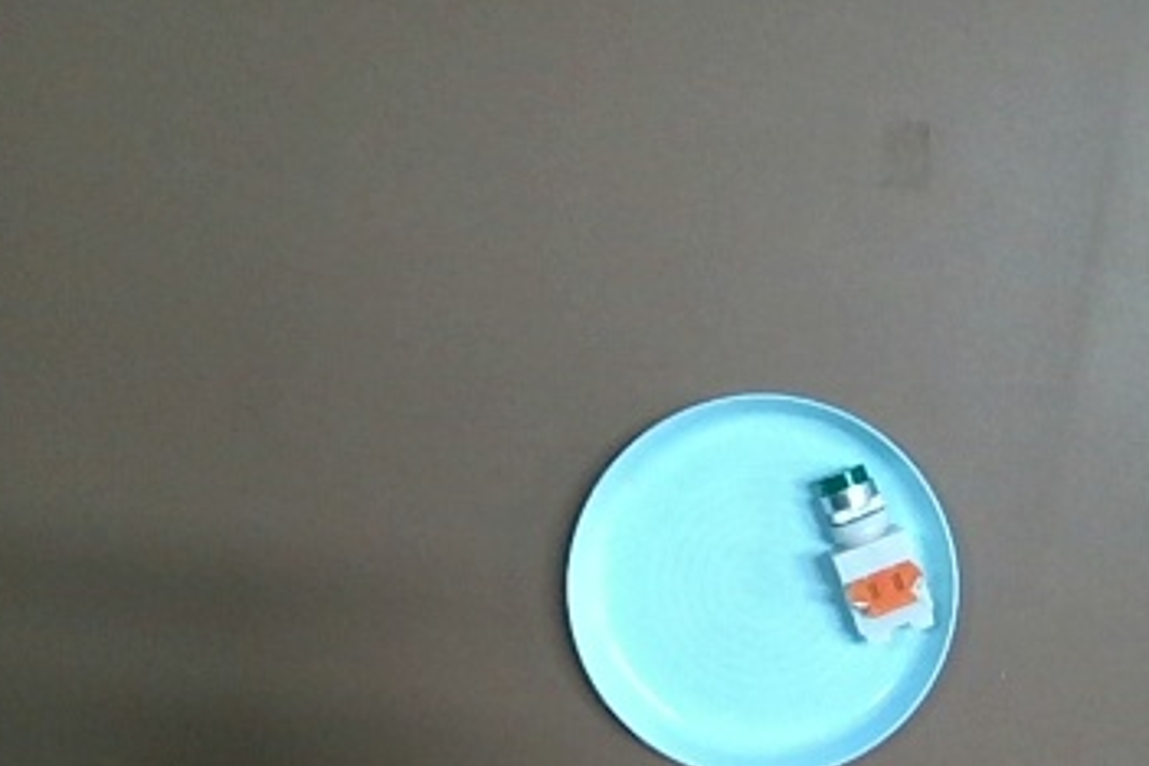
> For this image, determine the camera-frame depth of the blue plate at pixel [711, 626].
roughly 61.3 cm
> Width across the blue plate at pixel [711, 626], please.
roughly 18.6 cm
